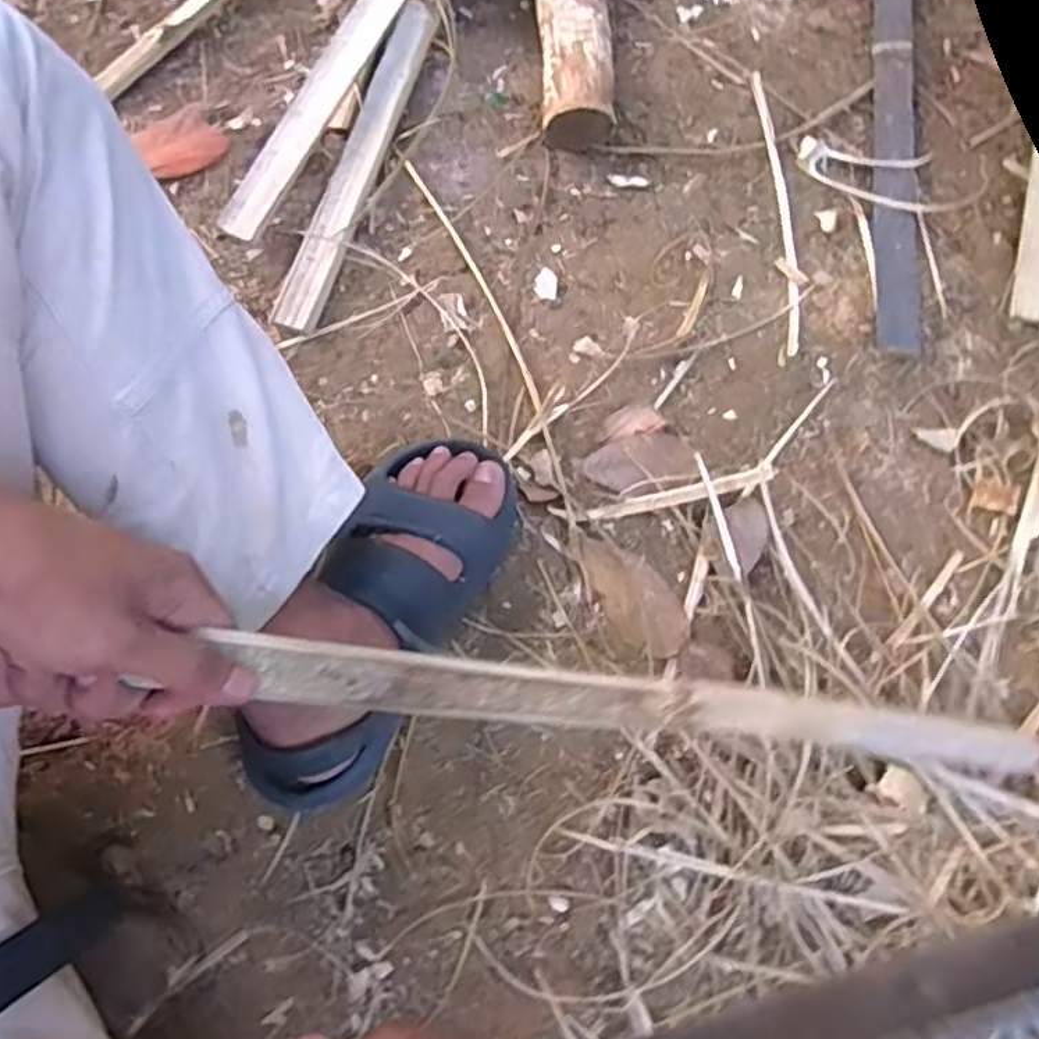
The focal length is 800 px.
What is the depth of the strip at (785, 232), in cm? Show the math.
Endpoints: (759, 71), (796, 355)
True size ≈ 25.0 cm
Size in the image = sqrt((796 - 759)^2 + (355 - 71)^2) = 286 px
Depth = focal length * true size / size in the image = 800 * 25.0 / 286 = 69.9 cm
